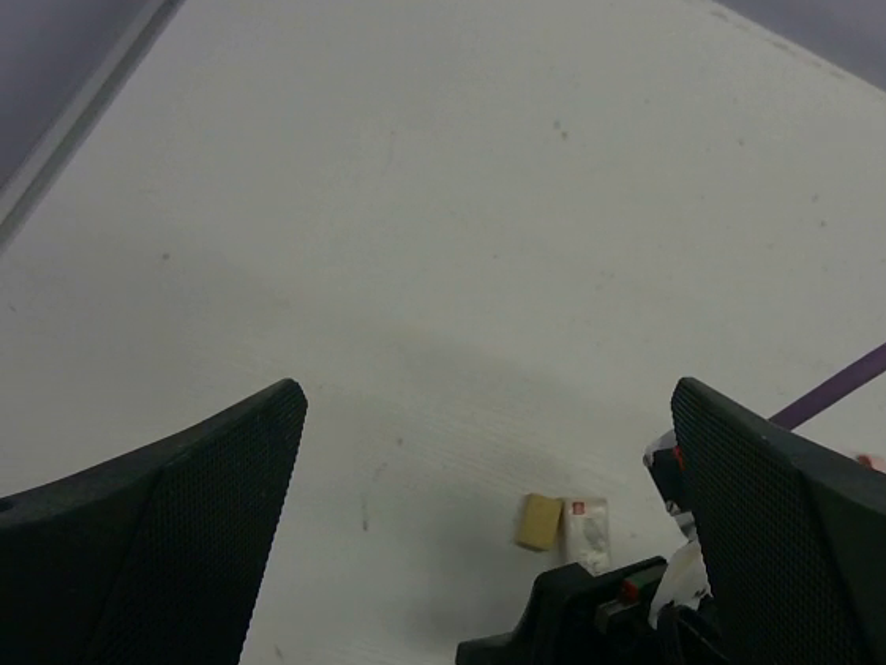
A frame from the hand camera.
Input: Measuring x from the photo's centre, increasing to the left, is the staple box at [585, 531]'s horizontal error positive or negative?
Output: negative
Input: Once the photo is flipped left to right, which side of the frame holds the staple box at [585, 531], left or right?
Output: left
